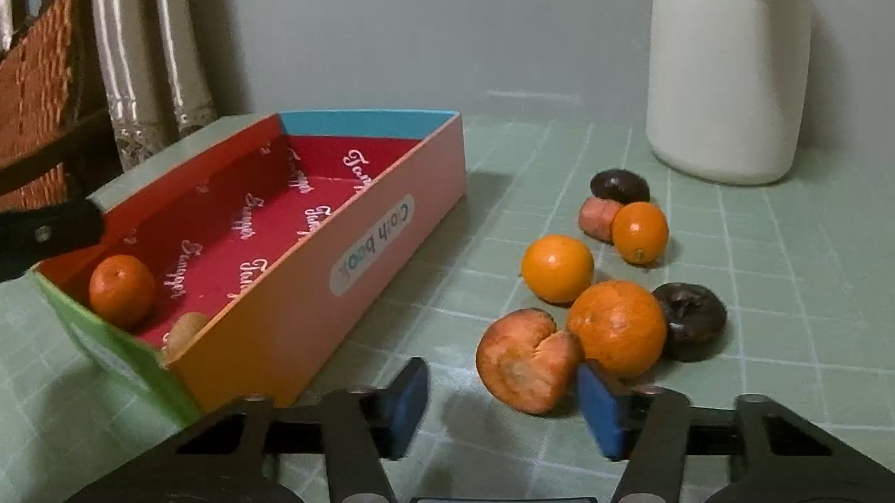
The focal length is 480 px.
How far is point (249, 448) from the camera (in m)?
0.067
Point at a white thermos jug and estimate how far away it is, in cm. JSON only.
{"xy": [731, 21], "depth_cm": 25.7}
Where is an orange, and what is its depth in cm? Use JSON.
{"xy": [121, 291], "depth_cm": 19.2}
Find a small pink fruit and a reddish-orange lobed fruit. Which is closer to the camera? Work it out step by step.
Small pink fruit: at (600, 217), depth ≈ 25.6 cm
Reddish-orange lobed fruit: at (527, 361), depth ≈ 15.8 cm
Compare the depths: 15.8 < 25.6
Closer: reddish-orange lobed fruit
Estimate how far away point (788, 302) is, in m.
0.211
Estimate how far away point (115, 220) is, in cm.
21.6
